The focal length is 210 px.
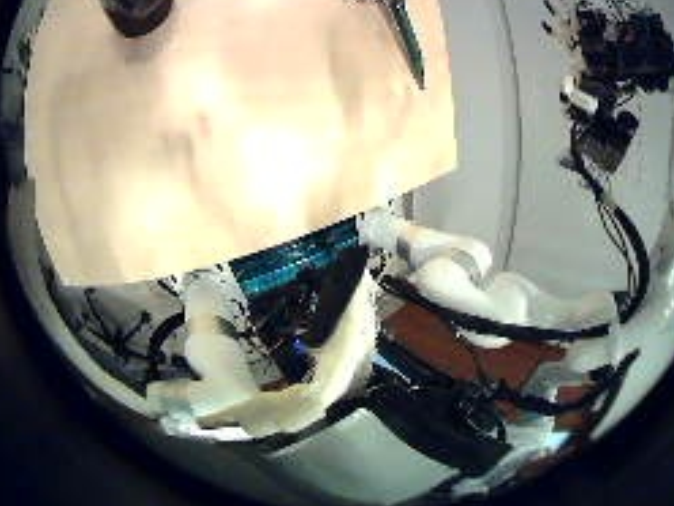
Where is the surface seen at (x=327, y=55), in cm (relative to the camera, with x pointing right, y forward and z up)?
(-3.4, 27.1, 36.6)

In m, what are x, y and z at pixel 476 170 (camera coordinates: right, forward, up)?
(0.795, 0.946, 0.392)

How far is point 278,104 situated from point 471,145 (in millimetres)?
1092

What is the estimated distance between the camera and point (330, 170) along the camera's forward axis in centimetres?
40.1

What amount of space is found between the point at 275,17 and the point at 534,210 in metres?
1.326

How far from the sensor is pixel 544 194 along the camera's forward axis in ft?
2.316

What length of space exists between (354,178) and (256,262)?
0.960ft

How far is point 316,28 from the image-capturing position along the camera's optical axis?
0.229 metres

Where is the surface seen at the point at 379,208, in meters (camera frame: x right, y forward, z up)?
(0.116, 0.567, 0.119)

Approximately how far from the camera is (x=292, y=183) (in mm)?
378

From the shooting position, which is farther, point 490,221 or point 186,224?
point 490,221

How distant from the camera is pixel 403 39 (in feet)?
0.944

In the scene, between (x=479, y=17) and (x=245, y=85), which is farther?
(x=479, y=17)

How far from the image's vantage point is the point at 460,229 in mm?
1264

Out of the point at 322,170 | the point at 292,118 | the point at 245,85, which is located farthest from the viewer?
the point at 322,170

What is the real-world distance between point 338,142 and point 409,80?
290mm

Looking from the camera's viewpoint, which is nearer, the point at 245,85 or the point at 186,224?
the point at 245,85

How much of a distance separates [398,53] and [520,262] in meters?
1.313

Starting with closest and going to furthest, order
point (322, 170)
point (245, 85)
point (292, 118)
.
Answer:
point (245, 85)
point (292, 118)
point (322, 170)

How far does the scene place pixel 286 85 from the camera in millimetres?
277

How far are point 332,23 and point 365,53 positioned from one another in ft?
0.344

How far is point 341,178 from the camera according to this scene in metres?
0.424

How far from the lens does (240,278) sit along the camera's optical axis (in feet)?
1.571
